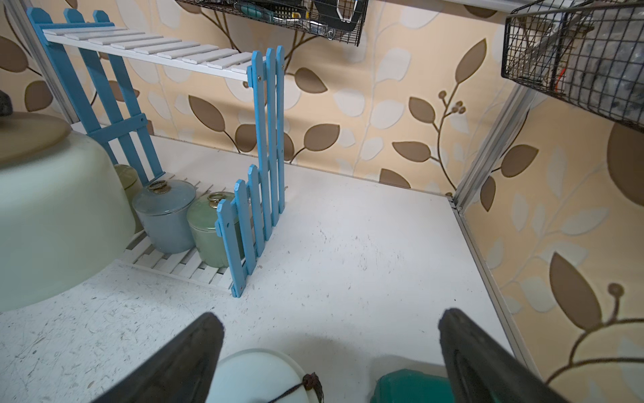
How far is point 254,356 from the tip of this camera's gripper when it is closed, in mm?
143

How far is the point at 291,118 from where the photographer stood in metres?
0.62

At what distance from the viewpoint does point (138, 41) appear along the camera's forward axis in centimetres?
31.3

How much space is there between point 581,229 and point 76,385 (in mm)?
687

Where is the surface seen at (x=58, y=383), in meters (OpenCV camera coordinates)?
(-0.299, 0.193, 0.251)

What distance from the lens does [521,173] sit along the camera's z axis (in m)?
0.48

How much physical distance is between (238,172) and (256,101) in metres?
0.33

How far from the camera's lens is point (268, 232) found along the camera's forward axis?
1.425ft

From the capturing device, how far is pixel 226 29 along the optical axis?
51.9 cm

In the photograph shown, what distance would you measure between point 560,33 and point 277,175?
413 mm

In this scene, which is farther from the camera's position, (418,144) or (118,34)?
(418,144)

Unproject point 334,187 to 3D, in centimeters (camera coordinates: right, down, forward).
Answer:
(1.9, -2.3, 60.2)

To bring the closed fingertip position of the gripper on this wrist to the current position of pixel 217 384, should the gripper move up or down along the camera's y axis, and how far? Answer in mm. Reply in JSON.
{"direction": "down", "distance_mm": 89}

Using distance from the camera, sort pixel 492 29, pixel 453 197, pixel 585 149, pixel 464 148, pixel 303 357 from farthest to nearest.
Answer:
pixel 453 197
pixel 464 148
pixel 492 29
pixel 585 149
pixel 303 357

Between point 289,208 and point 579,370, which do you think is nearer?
point 579,370

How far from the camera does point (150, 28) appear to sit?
0.53 m

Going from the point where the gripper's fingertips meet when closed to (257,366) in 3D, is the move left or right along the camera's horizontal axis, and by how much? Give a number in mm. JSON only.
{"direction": "left", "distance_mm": 60}

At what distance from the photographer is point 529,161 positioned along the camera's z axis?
0.46 metres

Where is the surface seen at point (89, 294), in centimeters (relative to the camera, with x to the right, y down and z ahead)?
(-34.3, 13.0, 32.5)

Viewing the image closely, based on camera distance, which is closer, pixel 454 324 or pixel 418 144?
pixel 454 324

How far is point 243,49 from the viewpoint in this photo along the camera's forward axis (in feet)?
1.78

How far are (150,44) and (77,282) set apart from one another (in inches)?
11.23

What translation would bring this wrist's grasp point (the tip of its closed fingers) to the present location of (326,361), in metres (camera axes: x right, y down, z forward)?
(-0.002, 0.154, 0.206)

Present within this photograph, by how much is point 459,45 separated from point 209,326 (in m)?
0.61

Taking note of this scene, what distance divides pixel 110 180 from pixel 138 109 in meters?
0.31

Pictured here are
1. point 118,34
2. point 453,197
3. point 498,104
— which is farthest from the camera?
point 453,197

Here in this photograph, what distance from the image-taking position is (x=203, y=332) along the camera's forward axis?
8.7cm
